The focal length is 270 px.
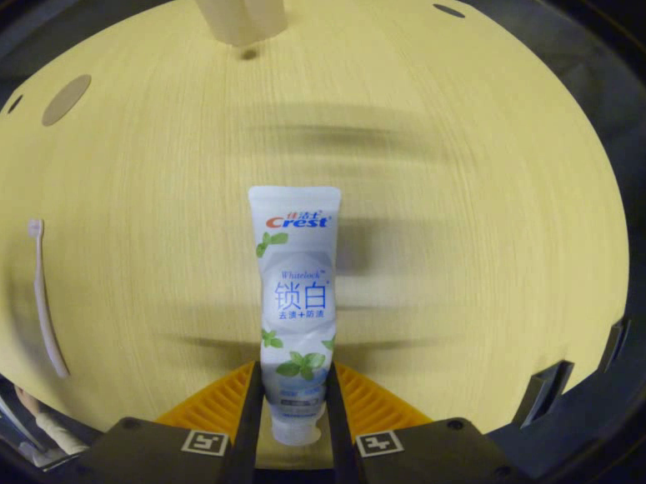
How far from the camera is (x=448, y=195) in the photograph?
0.15 m

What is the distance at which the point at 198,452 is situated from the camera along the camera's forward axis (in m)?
0.05

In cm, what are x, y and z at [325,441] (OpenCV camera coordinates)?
(0.7, 14.1, 13.0)

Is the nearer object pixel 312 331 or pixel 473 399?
pixel 312 331

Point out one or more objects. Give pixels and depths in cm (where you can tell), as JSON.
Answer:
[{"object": "cup", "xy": [240, 3]}, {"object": "toothpaste", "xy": [296, 296], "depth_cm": 11.3}, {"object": "coaster", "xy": [65, 100]}, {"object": "toothbrush", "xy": [41, 297]}, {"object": "desk", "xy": [467, 197], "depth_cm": 15.2}]

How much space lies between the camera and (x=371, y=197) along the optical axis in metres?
0.15

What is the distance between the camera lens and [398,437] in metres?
0.06

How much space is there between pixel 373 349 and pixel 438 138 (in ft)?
0.50

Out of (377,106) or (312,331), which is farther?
(377,106)

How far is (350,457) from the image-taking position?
6.0 cm

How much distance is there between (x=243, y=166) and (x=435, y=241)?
0.391 feet

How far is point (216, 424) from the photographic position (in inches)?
2.85

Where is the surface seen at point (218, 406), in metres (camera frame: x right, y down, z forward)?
(-0.040, 0.074, 0.085)

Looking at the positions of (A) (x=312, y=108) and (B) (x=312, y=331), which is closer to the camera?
(B) (x=312, y=331)

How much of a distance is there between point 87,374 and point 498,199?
1.079 ft

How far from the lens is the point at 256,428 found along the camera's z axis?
0.09 metres

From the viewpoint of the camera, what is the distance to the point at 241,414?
0.08m

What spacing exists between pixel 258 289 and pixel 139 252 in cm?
8.1
